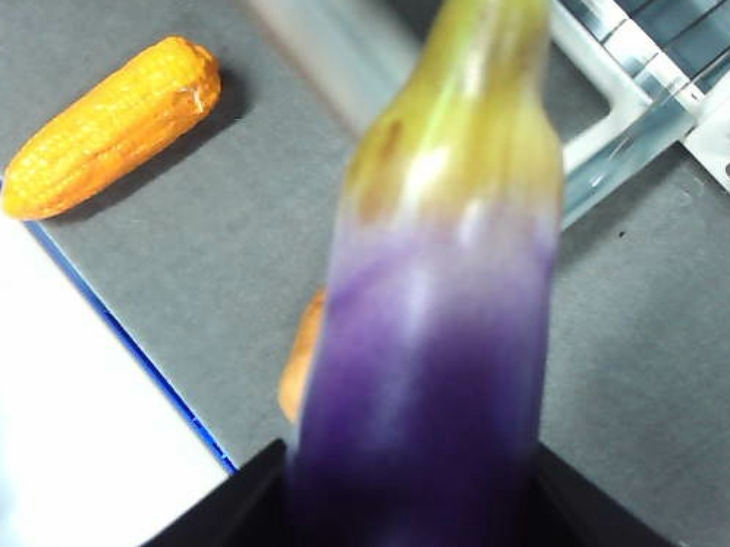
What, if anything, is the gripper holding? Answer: The gripper appears to be holding a purple eggplant with a yellow-green top.
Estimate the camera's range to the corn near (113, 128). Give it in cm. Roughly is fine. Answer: 36
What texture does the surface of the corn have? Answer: Bumpy, with rows of kernels
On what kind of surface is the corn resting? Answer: It is resting on a flat, plain grey surface.
